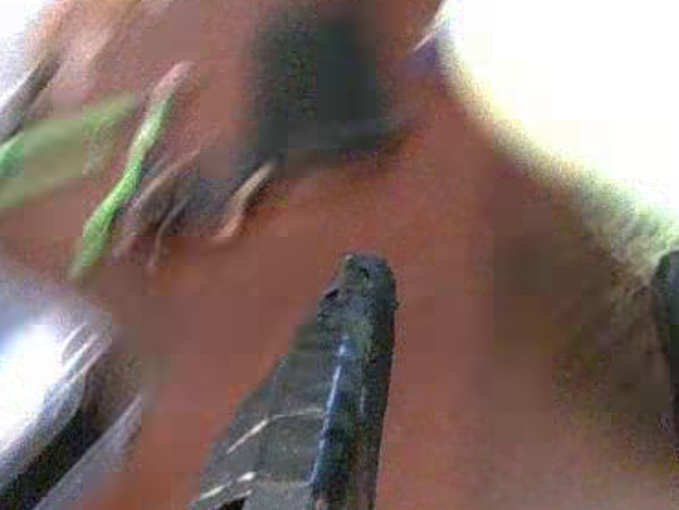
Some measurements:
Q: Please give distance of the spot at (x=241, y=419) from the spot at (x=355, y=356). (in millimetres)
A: 13 mm
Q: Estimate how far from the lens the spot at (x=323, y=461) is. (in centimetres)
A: 6.9 cm
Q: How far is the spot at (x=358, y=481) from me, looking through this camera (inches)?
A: 3.1 in
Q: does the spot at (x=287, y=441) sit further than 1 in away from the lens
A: yep
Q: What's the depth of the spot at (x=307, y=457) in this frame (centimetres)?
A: 6.9 cm
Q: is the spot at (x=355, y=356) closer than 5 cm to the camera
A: nope
